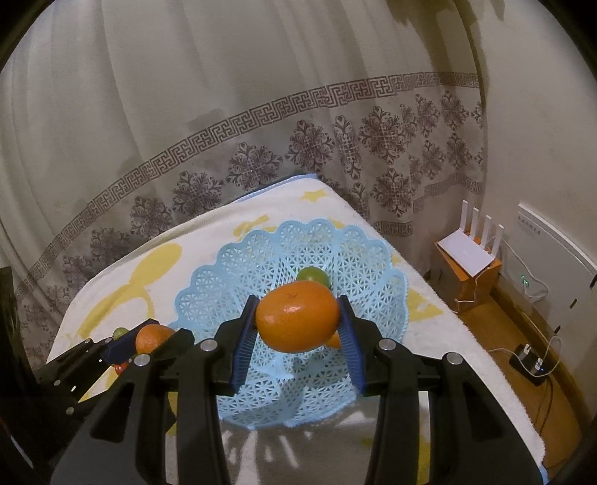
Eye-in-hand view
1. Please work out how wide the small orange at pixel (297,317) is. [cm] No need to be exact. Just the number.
4
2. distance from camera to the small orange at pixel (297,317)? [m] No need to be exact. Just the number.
0.10
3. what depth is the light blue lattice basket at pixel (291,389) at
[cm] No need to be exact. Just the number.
16
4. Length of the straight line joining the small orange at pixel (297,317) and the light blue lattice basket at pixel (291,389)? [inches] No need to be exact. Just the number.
4
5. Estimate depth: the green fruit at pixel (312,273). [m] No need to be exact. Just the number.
0.22
